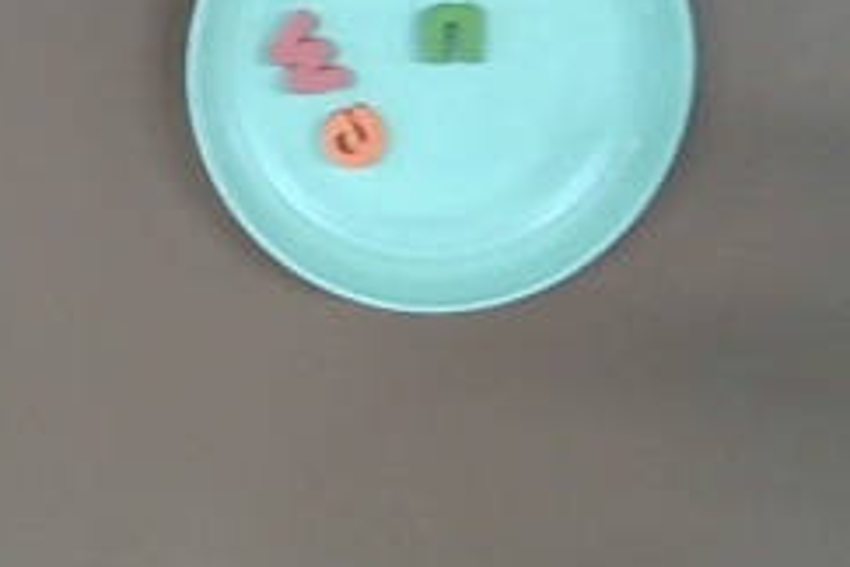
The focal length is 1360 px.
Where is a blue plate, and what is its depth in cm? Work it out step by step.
Location: (498, 169)
Edges: (187, 66), (694, 66)
Apparent size = 694 - 187 = 507 px
Actual size ≈ 19.9 cm
Distance from the camera = focal length × actual size / apparent size = 1360 × 19.9 / 507 = 53.4 cm
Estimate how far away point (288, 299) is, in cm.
58.7
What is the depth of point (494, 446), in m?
0.60
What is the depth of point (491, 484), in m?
0.61
